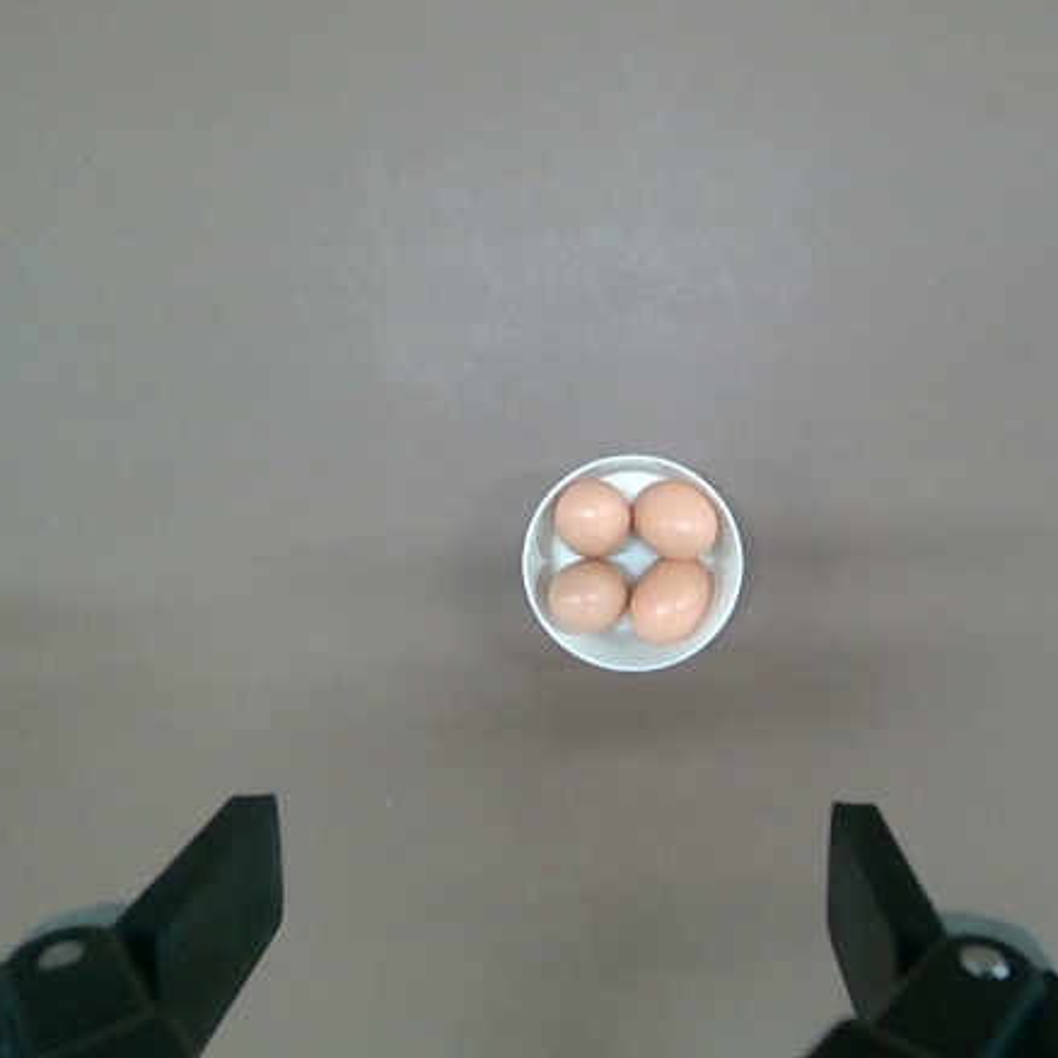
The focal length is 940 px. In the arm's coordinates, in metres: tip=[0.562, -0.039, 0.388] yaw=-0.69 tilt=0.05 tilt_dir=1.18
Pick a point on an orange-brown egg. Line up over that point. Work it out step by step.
Orange-brown egg: pixel (588, 593)
Where the gripper would land: (607, 545)
Error right in the image ~ -0.010 m
Error up in the image ~ -0.025 m
Image right, in the arm's axes = (cos(yaw), sin(yaw)) = (cos(-0.69), sin(-0.69)) = (0.771, -0.637)
Image up, in the arm's axes = (-sin(yaw), cos(yaw)) = (0.637, 0.771)
Move = error right * image right + error up * image up = -0.010 * (0.771, -0.637) + (-0.025) * (0.637, 0.771) = (-0.024, -0.013) m
Goal = tip + move = (0.562, -0.039) + (-0.024, -0.013) = (0.538, -0.052) m
Distance to move = sqrt((-0.024)**2 + (-0.013)**2) = 0.027 m
Lined up before moving (within 0.02 m)? 0.027 >= 0.02, so no
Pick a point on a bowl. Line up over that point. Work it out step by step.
Bowl: pixel (614, 648)
Where the gripper would land: (607, 545)
Error right in the image ~ 0.003 m
Error up in the image ~ -0.059 m
Image right, in the arm's axes = (cos(yaw), sin(yaw)) = (cos(-0.69), sin(-0.69)) = (0.771, -0.637)
Image up, in the arm's axes = (-sin(yaw), cos(yaw)) = (0.637, 0.771)
Move = error right * image right + error up * image up = 0.003 * (0.771, -0.637) + (-0.059) * (0.637, 0.771) = (-0.035, -0.047) m
Goal = tip + move = (0.562, -0.039) + (-0.035, -0.047) = (0.527, -0.086) m
Distance to move = sqrt((-0.035)**2 + (-0.047)**2) = 0.059 m
Lined up before moving (within 0.02 m)? 0.059 >= 0.02, so no
